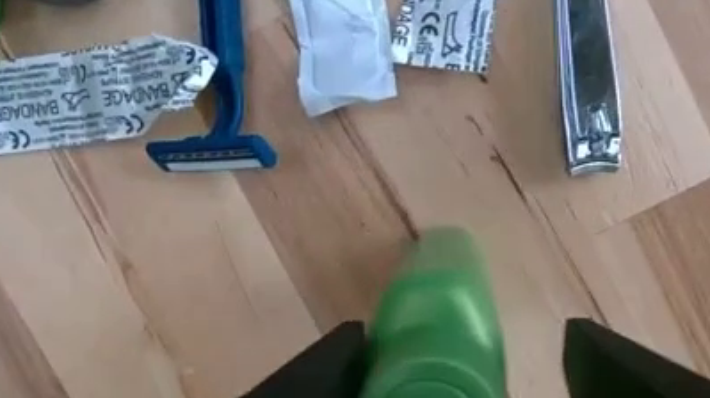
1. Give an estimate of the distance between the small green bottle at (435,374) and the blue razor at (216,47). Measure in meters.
0.130 m.
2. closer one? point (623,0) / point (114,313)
Point (623,0).
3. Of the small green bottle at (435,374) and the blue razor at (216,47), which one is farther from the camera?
The blue razor.
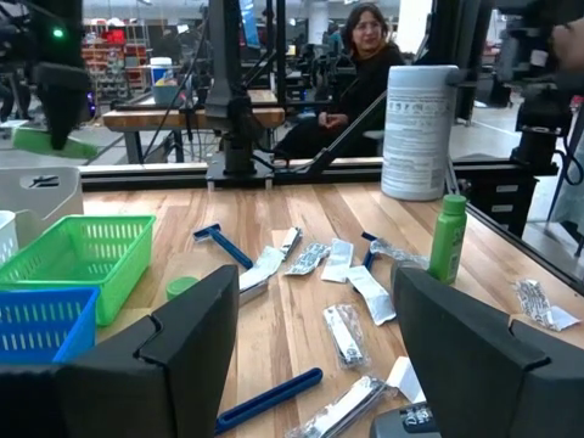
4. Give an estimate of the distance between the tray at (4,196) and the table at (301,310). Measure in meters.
0.489 m.
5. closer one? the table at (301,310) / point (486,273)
The table at (301,310).
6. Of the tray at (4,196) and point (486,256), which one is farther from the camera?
The tray at (4,196).
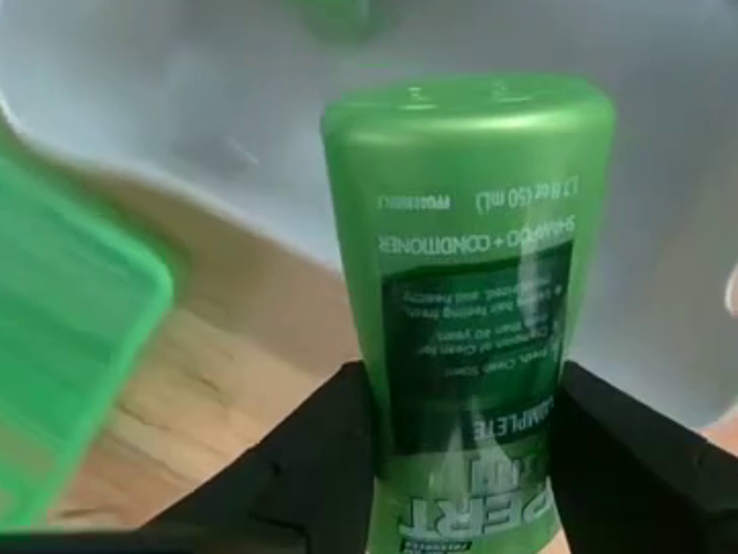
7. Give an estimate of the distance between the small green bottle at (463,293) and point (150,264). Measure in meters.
0.126 m.
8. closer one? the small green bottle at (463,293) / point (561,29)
The small green bottle at (463,293).
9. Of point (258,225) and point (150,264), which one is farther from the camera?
Point (258,225).
